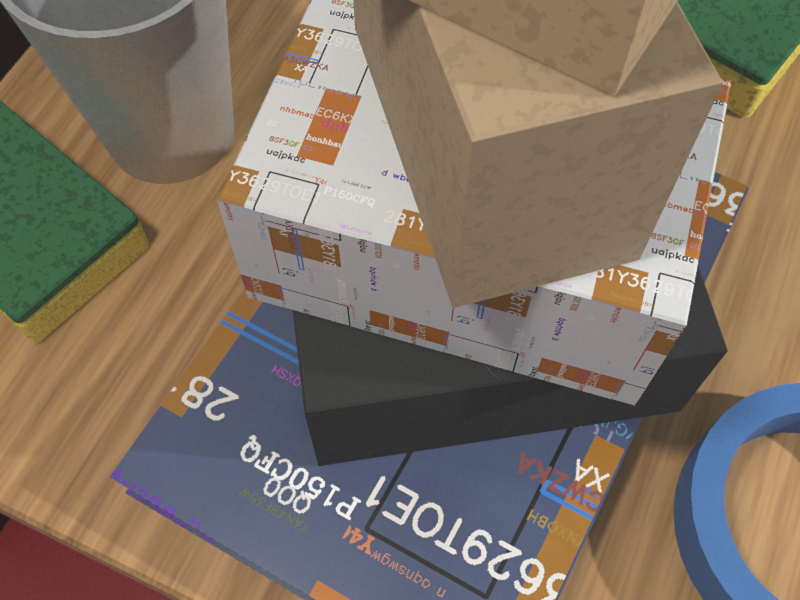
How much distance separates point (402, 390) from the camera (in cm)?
28.6

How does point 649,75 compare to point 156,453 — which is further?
point 156,453

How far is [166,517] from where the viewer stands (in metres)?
0.347

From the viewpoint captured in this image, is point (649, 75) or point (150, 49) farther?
point (150, 49)

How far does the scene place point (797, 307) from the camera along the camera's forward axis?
0.388 meters

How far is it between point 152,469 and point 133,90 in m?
0.140

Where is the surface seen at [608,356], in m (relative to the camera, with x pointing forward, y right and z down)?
(0.260, 0.058, 0.016)

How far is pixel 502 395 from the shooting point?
0.297 metres

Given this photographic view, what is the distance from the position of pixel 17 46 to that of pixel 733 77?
0.543 meters

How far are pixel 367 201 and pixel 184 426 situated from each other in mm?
138

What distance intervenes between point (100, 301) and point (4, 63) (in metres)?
0.406

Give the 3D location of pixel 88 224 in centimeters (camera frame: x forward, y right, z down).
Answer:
(37.6, -12.6, -3.1)

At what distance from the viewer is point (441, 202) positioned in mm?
213

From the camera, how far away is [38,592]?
949mm

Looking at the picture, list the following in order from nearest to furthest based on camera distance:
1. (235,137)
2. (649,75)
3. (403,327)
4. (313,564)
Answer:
(649,75)
(403,327)
(313,564)
(235,137)

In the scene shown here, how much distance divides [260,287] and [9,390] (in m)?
0.144

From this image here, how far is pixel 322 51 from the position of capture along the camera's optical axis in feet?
0.891

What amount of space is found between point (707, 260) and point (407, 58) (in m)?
0.207

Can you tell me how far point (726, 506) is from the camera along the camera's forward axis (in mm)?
350

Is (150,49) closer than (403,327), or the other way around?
(403,327)

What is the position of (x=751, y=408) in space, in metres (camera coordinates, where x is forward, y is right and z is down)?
(0.342, 0.130, 0.040)

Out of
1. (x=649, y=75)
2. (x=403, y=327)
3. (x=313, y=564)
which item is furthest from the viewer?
(x=313, y=564)

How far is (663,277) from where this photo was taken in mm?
237
